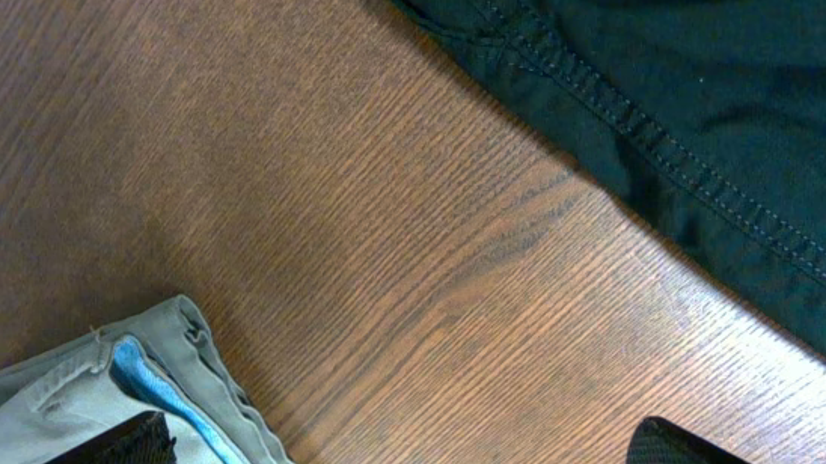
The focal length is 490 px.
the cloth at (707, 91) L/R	right
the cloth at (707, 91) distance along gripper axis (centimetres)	10.9
